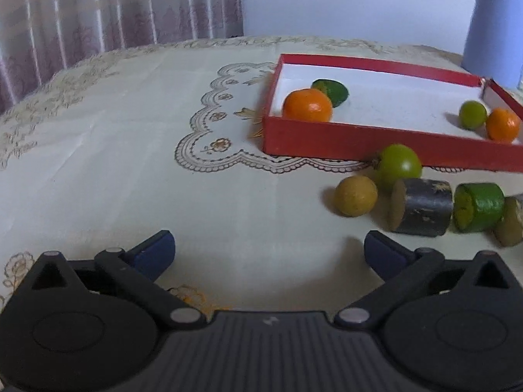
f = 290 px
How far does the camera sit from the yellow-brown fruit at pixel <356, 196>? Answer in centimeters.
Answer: Approximately 16.4 cm.
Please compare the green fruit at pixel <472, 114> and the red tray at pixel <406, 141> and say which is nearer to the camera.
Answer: The red tray is closest.
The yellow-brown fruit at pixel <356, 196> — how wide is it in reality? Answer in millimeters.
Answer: About 28 mm.
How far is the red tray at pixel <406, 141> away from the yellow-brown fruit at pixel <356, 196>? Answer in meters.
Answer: approx 0.074 m
